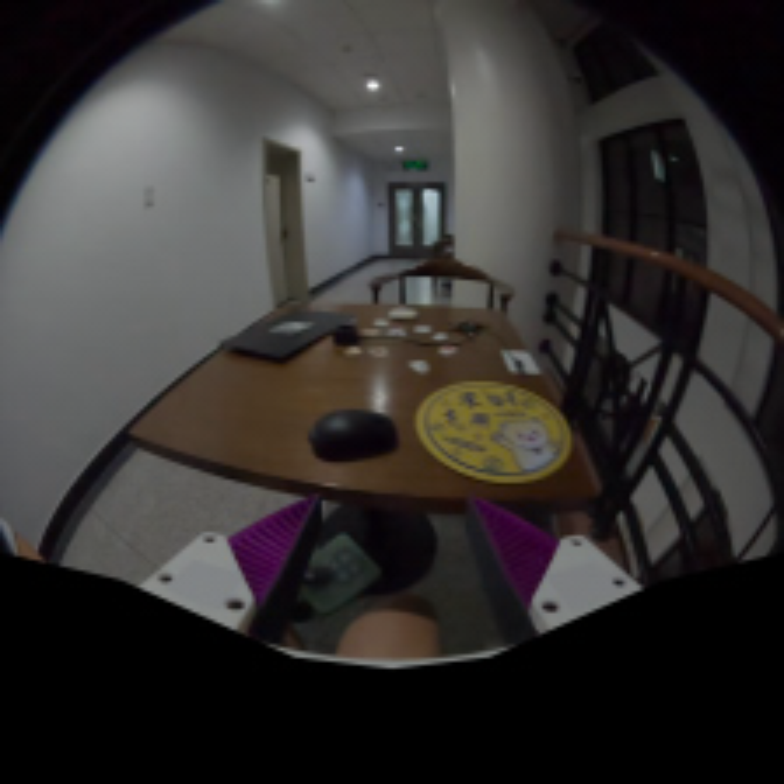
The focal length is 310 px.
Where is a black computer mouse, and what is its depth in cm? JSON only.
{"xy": [337, 435], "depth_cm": 33.7}
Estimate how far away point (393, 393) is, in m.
0.48
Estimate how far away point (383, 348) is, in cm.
63.6
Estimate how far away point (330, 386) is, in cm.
50.1
